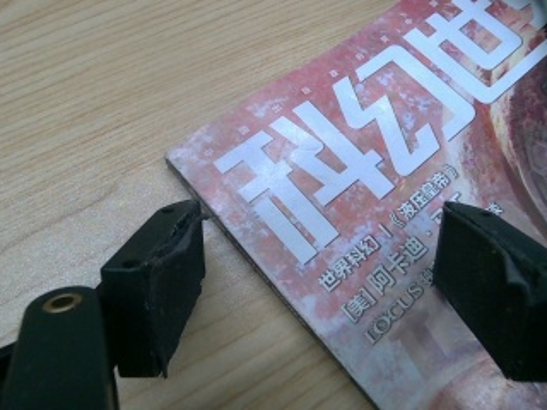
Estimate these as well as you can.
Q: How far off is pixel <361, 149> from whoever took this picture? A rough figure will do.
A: Approx. 12 centimetres
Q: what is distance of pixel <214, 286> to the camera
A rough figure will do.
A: Approx. 10 centimetres
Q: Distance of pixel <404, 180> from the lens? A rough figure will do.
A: Approx. 11 centimetres
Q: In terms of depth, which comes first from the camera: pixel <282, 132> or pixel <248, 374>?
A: Pixel <248, 374>
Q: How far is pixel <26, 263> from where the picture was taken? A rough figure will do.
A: Approx. 10 centimetres
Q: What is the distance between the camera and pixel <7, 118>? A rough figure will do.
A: Approx. 12 centimetres
